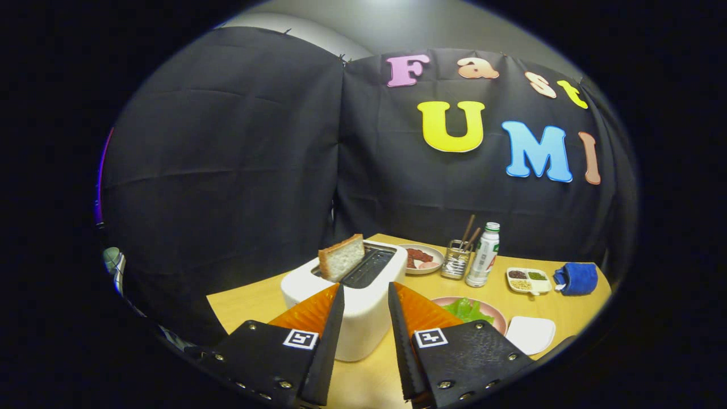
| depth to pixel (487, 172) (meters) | 0.669 |
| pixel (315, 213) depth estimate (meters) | 0.997 |
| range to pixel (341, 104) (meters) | 0.974 |
